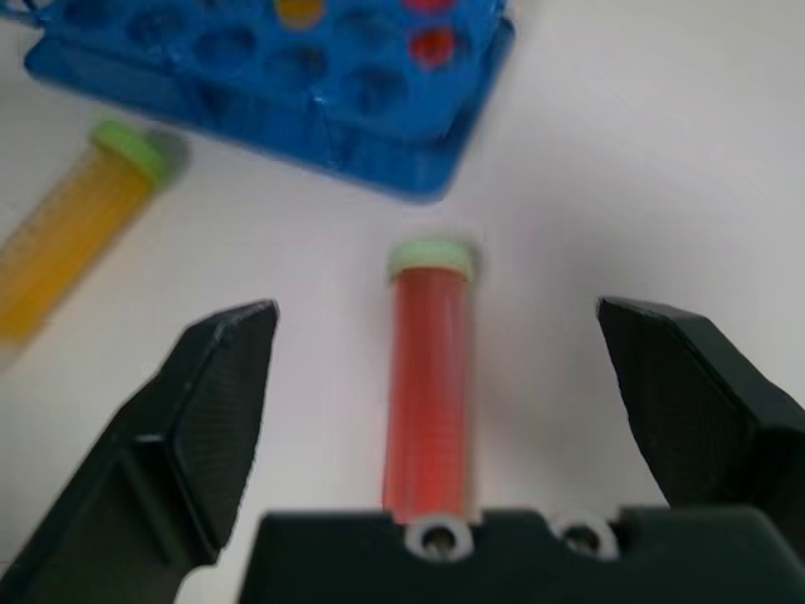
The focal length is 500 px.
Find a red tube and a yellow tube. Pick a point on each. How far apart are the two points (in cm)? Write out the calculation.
Red tube: pixel (428, 371), depth ≈ 17.8 cm
Yellow tube: pixel (69, 239), depth ≈ 21.0 cm
Gap across the image ≈ 15.8 cm
Depth gap = 21.0 - 17.8 = 3.2 cm
Total distance = sqrt(gap across the image^2 + depth gap^2) = sqrt(15.8^2 + 3.2^2) = 16.1 cm
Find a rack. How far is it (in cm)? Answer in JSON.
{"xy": [338, 96], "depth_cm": 20.7}
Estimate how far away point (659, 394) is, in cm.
8.1
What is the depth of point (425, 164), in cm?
22.9
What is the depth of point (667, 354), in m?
0.078
